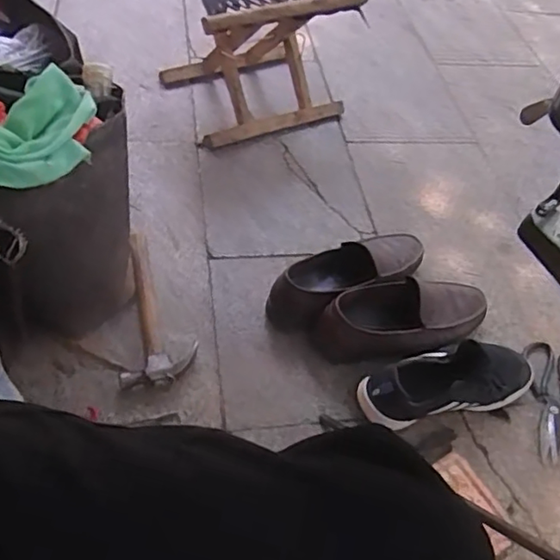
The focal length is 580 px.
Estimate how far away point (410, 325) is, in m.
0.800
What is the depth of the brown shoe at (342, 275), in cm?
89.1
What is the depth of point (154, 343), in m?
0.829
